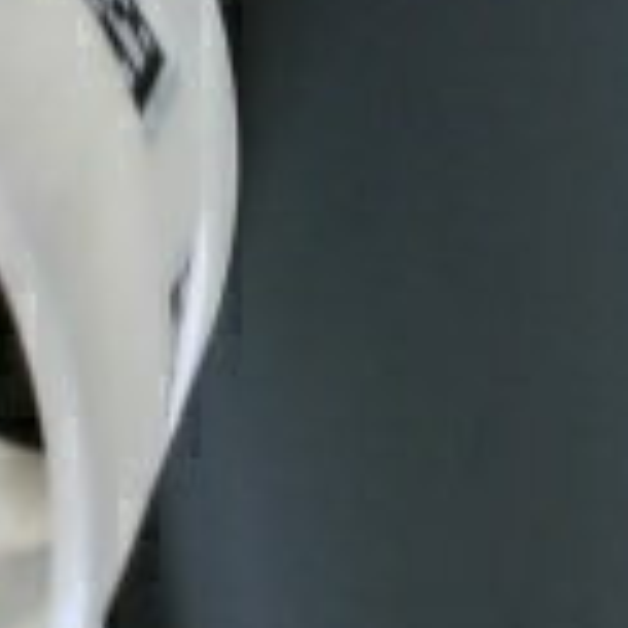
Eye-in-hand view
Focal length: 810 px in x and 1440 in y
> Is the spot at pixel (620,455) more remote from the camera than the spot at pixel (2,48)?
yes
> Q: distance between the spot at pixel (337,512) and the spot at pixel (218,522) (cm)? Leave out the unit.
2.9
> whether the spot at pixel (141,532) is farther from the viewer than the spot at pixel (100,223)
yes
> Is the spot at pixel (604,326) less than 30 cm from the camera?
yes
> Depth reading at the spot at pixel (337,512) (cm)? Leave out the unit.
19.7
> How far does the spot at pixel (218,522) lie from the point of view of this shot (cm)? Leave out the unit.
19.5
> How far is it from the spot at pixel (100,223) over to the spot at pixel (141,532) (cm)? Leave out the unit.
10.6
